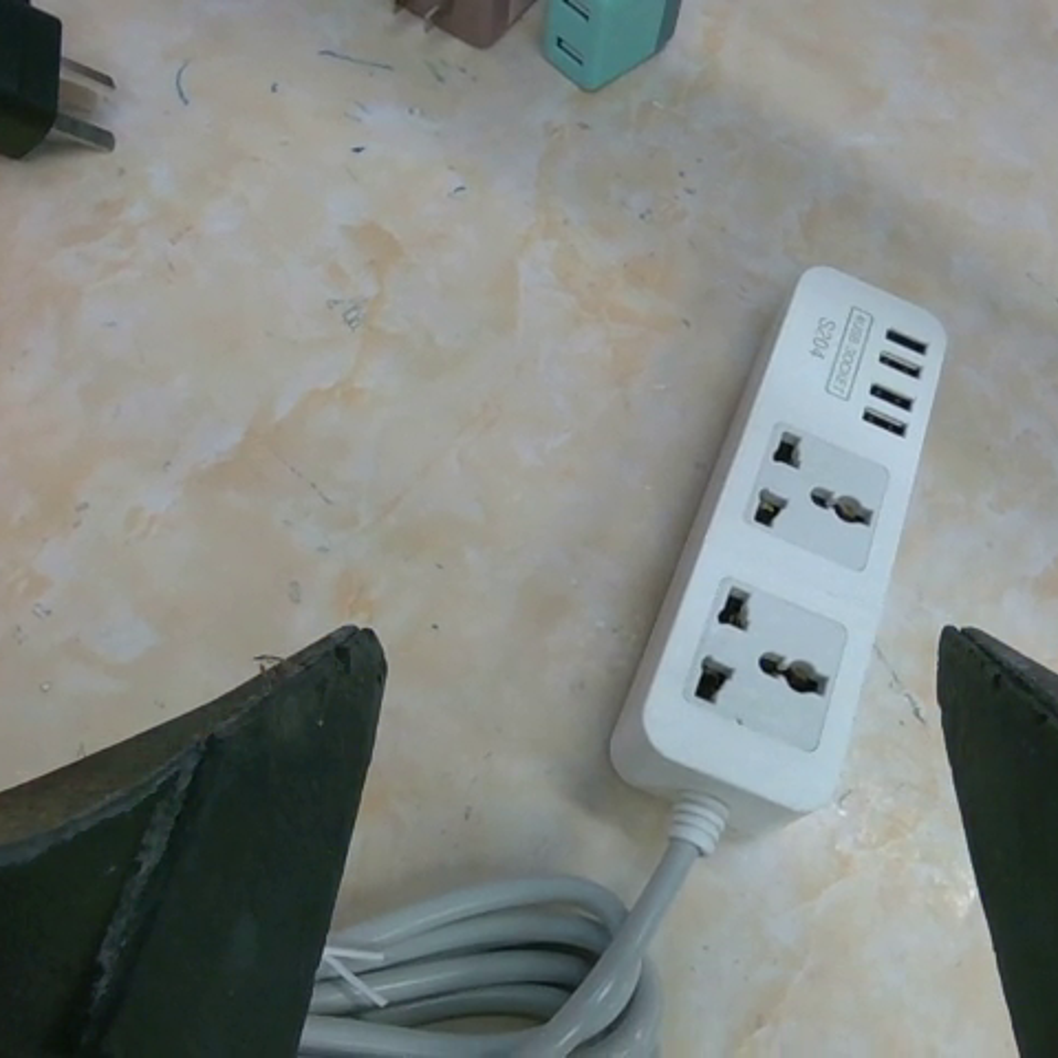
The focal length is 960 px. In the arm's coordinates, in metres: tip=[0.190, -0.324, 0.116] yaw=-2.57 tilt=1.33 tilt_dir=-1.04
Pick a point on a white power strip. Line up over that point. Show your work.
White power strip: pixel (787, 560)
Where the gripper would land: (584, 782)
Gap right in the picture ≈ 0.045 m
Gap up in the picture ≈ 0.050 m
Picture right, in the arm's axes = (cos(yaw), sin(yaw)) = (cos(-2.57), sin(-2.57)) = (-0.841, -0.541)
Picture up, in the arm's axes = (-sin(yaw), cos(yaw)) = (0.541, -0.841)
Move = gap right * picture right + gap up * picture up = 0.045 * (-0.841, -0.541) + 0.050 * (0.541, -0.841) = (-0.011, -0.066) m
New position = tip + move = (0.190, -0.324) + (-0.011, -0.066) = (0.179, -0.390) m
Distance to move = sqrt((-0.011)^2 + (-0.066)^2) = 0.067 m
Lined up before moving (within 0.02 m)? 0.067 >= 0.02, so no
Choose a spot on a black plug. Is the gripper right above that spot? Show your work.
Black plug: pixel (5, 76)
Where the gripper would land: (584, 782)
Gap right in the picture ≈ -0.166 m
Gap up in the picture ≈ 0.169 m
Picture right, in the arm's axes = (cos(yaw), sin(yaw)) = (cos(-2.57), sin(-2.57)) = (-0.841, -0.541)
Picture up, in the arm's axes = (-sin(yaw), cos(yaw)) = (0.541, -0.841)
Move = gap right * picture right + gap up * picture up = -0.166 * (-0.841, -0.541) + 0.169 * (0.541, -0.841) = (0.231, -0.052) m
New position = tip + move = (0.190, -0.324) + (0.231, -0.052) = (0.421, -0.376) m
Distance to move = sqrt(0.231^2 + (-0.052)^2) = 0.237 m
Lined up (within 0.02 m)? 0.237 >= 0.02, so no
